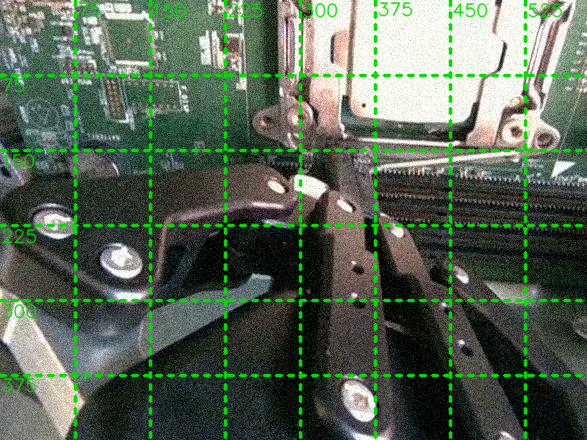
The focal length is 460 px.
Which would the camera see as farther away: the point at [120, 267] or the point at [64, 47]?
the point at [64, 47]
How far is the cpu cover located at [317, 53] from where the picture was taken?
13.8 centimeters
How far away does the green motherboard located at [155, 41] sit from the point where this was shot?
15.0 centimeters
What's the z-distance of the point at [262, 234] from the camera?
10.9 centimeters
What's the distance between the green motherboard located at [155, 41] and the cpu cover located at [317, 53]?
5.5 centimeters
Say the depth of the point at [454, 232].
17.5 centimeters
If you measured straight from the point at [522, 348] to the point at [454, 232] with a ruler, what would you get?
8.3 centimeters
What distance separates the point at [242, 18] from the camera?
14.2 centimeters
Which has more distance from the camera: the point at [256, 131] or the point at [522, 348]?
the point at [256, 131]
